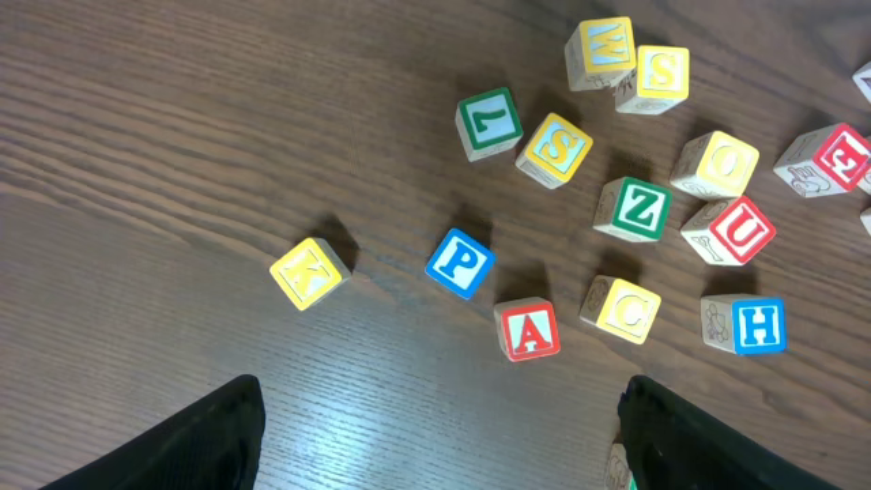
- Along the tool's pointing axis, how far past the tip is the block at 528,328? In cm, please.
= 13.0
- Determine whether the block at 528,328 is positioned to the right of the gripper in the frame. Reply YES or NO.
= YES
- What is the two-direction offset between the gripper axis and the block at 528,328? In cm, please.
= right by 5.1; down by 7.8
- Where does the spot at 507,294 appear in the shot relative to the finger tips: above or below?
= above
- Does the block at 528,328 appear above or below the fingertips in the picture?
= above
